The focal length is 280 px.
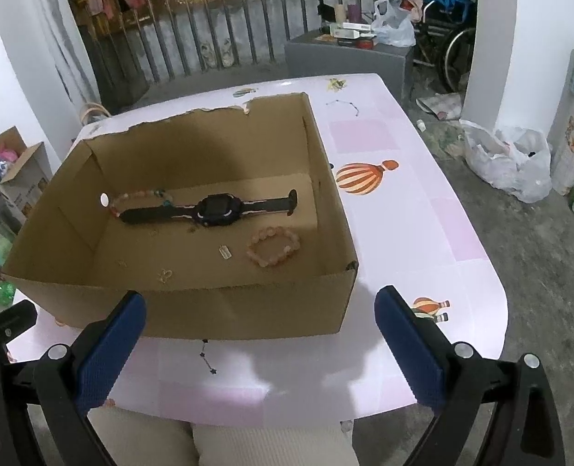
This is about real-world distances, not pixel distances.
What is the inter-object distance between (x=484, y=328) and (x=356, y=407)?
0.473 feet

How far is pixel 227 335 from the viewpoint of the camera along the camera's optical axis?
0.738 ft

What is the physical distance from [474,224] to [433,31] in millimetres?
1128

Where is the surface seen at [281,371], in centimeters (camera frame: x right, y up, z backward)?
(-0.2, -11.8, -22.3)

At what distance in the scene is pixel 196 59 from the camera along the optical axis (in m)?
1.988

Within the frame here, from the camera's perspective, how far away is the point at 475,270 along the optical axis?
25.5 cm

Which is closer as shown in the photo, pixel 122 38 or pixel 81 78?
pixel 81 78

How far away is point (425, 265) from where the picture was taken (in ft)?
0.879

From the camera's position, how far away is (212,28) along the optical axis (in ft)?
5.871

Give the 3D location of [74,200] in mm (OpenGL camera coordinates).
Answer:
(-262, 37, -278)

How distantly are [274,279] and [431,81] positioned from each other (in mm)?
1784

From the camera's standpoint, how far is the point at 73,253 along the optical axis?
0.897ft

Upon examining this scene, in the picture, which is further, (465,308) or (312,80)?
(312,80)

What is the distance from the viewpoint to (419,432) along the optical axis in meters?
0.536

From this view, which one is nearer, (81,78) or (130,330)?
(130,330)

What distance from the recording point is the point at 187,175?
14.04 inches

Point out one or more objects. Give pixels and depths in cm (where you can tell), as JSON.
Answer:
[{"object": "small tag", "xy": [224, 253], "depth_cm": 29.9}, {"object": "black watch", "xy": [215, 209], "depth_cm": 32.2}, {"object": "multicoloured bead string", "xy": [139, 194]}, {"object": "pink bead bracelet", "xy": [274, 248]}, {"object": "open cardboard box", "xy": [243, 311], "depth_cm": 17.8}, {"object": "pink table", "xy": [423, 205], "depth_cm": 31.8}]

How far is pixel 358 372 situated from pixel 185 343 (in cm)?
15.7
